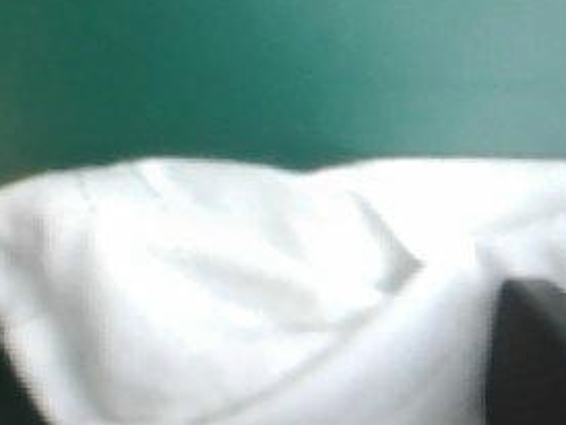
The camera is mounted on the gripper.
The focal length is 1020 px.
Work out how far the point at (166,213) is from the camera's viewpoint.
11.9 cm

I'd like to know the distance between the point at (366,399) and the point at (401,77).
4.0 cm

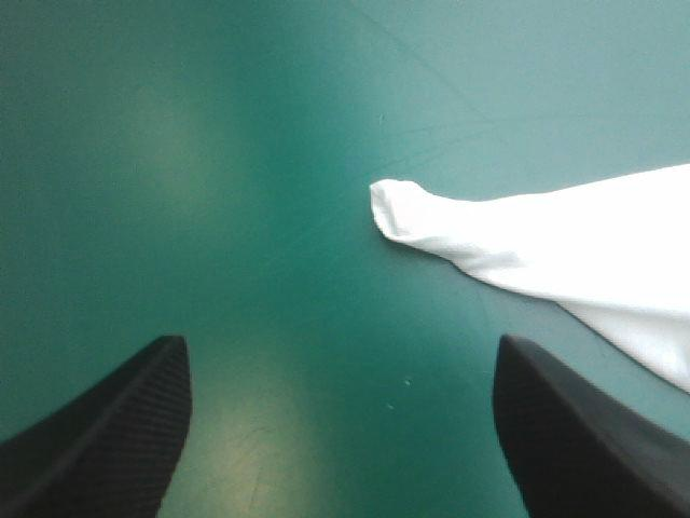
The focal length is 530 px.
Work out how far the point at (135,364) is from the camera's viewpoint.
10.0 cm

I'd like to know the distance between the point at (221,218) and the point at (71,130).
10.8 cm

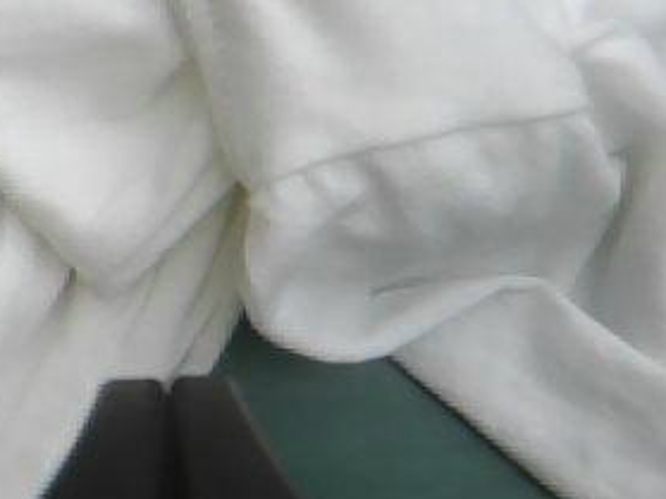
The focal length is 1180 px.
Work out how far the point at (182,414) is from the camera's viewpoint.
10.6 cm

I'd like to know the distance between the point at (502,122) and the point at (512,70).
1.0 cm

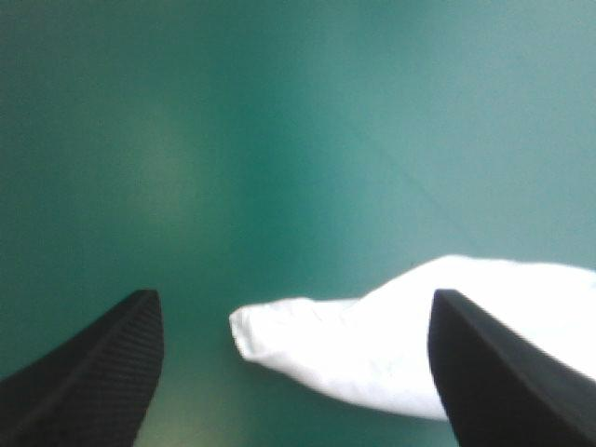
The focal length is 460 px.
Work out how far the point at (287,256) is from the camera's viewpoint.
27.0 cm

I'd like to know the distance between the point at (55,331) and the point at (277,23).
24.9 cm

